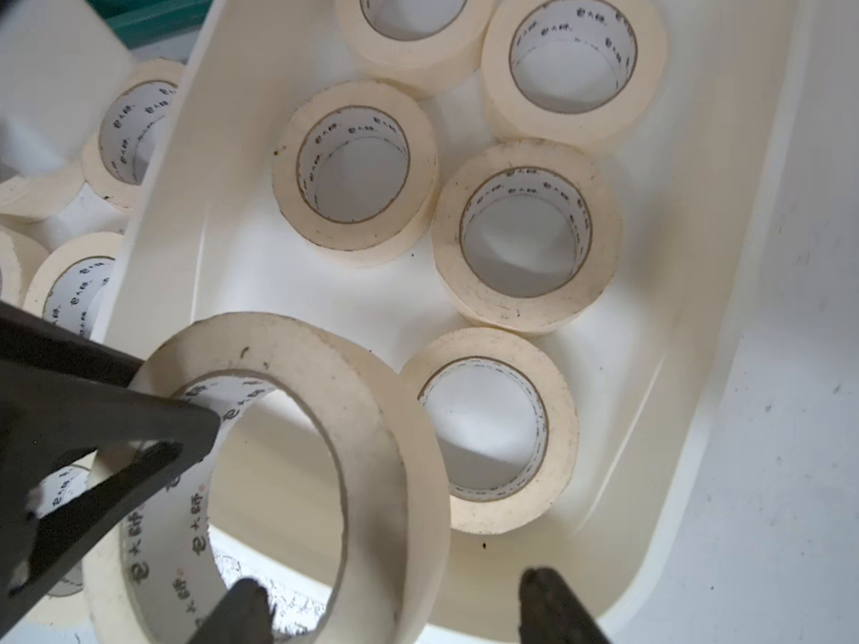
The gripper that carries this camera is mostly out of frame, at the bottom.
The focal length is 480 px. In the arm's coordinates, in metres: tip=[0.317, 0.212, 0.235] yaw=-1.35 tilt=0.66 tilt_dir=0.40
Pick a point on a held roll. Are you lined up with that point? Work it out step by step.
Held roll: pixel (381, 448)
Where the gripper would land if it went straight down: (397, 577)
Gap right in the image ≈ -0.004 m
Gap up in the image ≈ 0.028 m
Image right, in the arm's axes = (cos(yaw), sin(yaw)) = (cos(-1.35), sin(-1.35)) = (0.219, -0.976)
Image up, in the arm's axes = (-sin(yaw), cos(yaw)) = (0.976, 0.219)
Move = gap right × image right + gap up × image up = -0.004 × (0.219, -0.976) + 0.028 × (0.976, 0.219) = (0.026, 0.010) m
Goal = tip + move = (0.317, 0.212) + (0.026, 0.010) = (0.343, 0.222) m
Length of the move = √(0.026² + 0.010²) = 0.028 m
Lined up (within 0.02 m)? 0.028 ≥ 0.02, so no
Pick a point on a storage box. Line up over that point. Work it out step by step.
Storage box: pixel (675, 434)
Where the gripper would land if it went straight down: (397, 577)
Gap right in the image ≈ 0.120 m
Gap up in the image ≈ 0.032 m
Image right, in the arm's axes = (cos(yaw), sin(yaw)) = (cos(-1.35), sin(-1.35)) = (0.219, -0.976)
Image up, in the arm's axes = (-sin(yaw), cos(yaw)) = (0.976, 0.219)
Move = gap right × image right + gap up × image up = 0.120 × (0.219, -0.976) + 0.032 × (0.976, 0.219) = (0.058, -0.110) m
Goal = tip + move = (0.317, 0.212) + (0.058, -0.110) = (0.375, 0.102) m
Length of the move = √(0.058² + (-0.110)²) = 0.124 m
Lined up already (within 0.02 m)? 0.124 ≥ 0.02, so no
